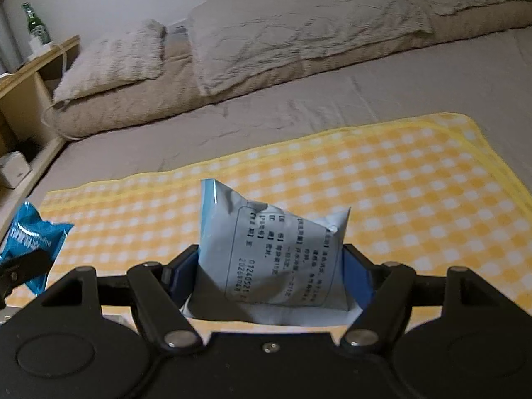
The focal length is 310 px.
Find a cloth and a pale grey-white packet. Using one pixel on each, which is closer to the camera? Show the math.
Cloth: at (412, 188), depth ≈ 41.3 cm
Pale grey-white packet: at (271, 251), depth ≈ 11.7 cm
Comparison: 11.7 < 41.3
Answer: pale grey-white packet
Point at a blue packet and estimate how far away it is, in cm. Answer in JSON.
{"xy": [33, 238], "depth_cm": 18.5}
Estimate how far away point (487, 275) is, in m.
0.276
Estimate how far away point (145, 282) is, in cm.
8.1
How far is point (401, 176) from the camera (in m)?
0.437
